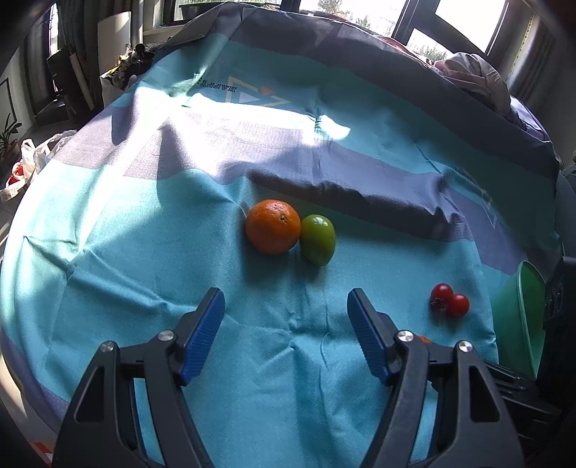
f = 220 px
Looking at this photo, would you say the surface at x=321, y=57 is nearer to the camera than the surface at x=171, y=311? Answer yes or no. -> No
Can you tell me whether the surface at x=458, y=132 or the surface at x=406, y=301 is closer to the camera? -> The surface at x=406, y=301
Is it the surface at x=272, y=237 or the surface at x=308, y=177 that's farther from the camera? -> The surface at x=308, y=177
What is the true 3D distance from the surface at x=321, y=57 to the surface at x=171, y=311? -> 51.6 centimeters
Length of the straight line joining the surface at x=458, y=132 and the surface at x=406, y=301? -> 53.2 centimeters
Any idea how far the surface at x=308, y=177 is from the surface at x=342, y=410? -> 20.8 centimeters
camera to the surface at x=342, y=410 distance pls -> 11.4 centimeters
